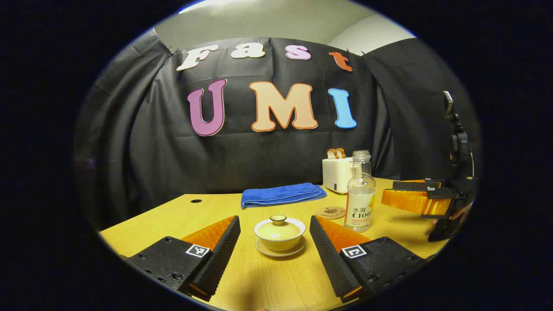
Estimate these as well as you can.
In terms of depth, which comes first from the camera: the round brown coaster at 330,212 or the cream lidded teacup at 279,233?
cream lidded teacup

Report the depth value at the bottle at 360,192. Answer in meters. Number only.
0.201

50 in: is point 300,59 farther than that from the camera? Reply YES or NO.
NO

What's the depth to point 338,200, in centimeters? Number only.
43.3

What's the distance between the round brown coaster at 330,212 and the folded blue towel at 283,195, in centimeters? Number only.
24.1

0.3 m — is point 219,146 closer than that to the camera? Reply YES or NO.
NO

